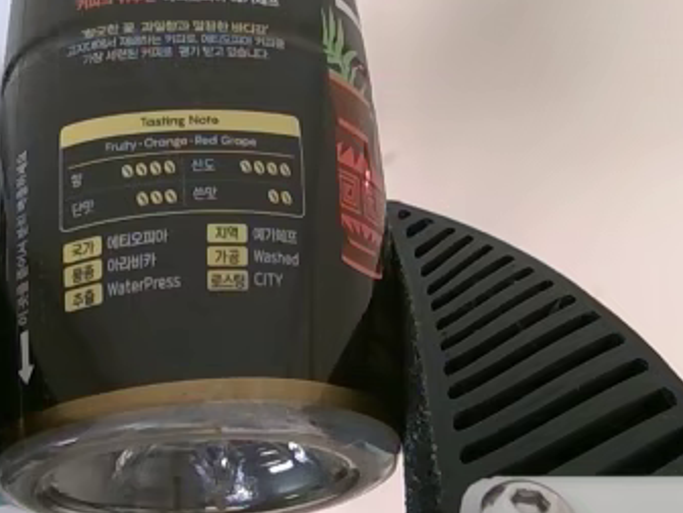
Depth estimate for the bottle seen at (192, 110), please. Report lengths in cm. 9.9
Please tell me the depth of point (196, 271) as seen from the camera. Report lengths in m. 0.093
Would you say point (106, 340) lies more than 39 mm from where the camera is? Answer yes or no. Yes.
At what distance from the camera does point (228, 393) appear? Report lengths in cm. 9.0
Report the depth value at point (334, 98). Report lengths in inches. 4.3
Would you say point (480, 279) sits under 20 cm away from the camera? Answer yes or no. Yes.
